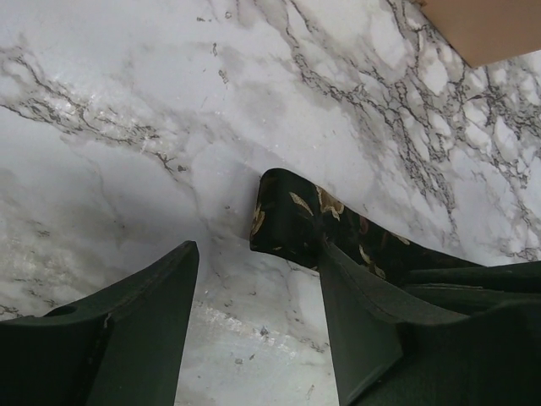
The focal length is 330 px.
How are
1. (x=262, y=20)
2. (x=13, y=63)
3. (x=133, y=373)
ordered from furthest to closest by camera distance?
(x=262, y=20) > (x=13, y=63) > (x=133, y=373)

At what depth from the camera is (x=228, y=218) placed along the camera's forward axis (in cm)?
16.5

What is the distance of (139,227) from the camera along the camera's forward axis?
148 millimetres

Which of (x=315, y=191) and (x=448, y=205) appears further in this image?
(x=448, y=205)

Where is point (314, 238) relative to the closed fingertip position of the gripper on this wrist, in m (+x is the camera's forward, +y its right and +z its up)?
(0.002, 0.026, 0.004)

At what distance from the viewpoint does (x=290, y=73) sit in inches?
6.74

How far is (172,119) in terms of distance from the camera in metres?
0.149

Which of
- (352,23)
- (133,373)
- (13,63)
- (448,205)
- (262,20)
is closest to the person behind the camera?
(133,373)

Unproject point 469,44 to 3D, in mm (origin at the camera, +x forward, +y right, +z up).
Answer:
(210, 126, 104)

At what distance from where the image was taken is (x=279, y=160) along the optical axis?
174 mm

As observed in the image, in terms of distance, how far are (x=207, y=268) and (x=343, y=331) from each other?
0.276ft

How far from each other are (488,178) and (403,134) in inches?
3.70

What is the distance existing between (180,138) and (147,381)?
0.331 ft

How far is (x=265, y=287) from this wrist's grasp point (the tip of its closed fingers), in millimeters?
38

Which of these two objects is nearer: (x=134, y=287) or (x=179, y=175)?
(x=134, y=287)

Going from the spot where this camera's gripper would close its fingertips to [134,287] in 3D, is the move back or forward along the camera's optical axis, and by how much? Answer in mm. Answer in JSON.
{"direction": "back", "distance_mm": 57}

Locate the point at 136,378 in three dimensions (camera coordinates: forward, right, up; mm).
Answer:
(81, -34, -42)

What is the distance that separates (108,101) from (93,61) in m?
0.016

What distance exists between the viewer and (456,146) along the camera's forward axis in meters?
0.231

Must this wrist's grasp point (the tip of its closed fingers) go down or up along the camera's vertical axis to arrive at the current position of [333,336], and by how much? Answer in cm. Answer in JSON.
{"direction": "down", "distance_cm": 2.6}

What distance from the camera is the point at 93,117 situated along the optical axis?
0.445 feet

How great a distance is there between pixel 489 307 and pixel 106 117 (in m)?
0.179

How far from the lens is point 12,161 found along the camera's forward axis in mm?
126

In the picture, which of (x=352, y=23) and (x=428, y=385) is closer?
(x=428, y=385)

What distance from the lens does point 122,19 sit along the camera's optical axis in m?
0.136

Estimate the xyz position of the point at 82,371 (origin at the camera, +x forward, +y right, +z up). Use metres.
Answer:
(0.060, -0.035, -0.030)

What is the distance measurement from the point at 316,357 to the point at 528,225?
222mm
